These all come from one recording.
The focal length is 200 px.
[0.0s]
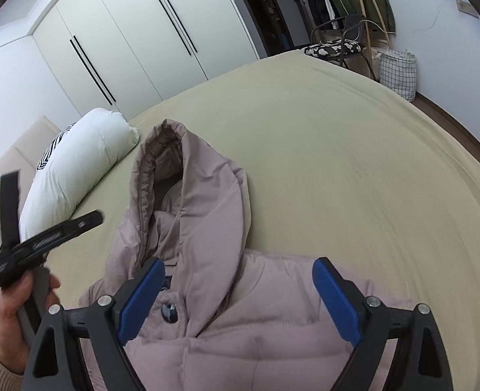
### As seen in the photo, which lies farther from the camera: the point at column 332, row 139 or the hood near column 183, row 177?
the point at column 332, row 139

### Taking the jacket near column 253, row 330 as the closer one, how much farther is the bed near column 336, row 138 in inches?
approx. 7.0 in

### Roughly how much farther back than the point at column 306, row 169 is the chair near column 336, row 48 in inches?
approx. 31.0 in

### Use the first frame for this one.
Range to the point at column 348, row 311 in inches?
approx. 2.6 in

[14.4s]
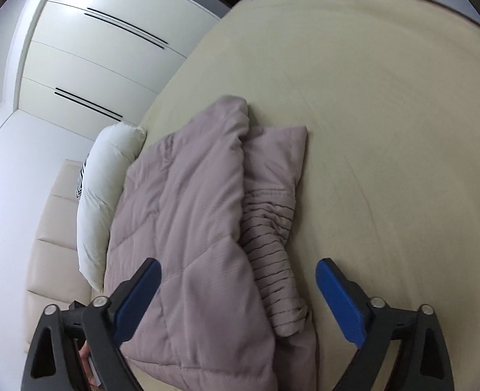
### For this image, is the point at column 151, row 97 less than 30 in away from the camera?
no

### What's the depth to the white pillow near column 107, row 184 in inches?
approx. 31.2 in

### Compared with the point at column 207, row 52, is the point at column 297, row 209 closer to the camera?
yes

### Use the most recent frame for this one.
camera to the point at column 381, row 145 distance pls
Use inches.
approx. 4.5 in

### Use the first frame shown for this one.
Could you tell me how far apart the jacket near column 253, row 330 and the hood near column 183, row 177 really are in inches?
approx. 7.9 in

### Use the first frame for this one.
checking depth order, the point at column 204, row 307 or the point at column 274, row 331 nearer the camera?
the point at column 274, row 331

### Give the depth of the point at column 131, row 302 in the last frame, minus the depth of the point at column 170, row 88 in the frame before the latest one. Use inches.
-60.1 in

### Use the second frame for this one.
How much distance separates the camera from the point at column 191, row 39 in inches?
approx. 55.8 in

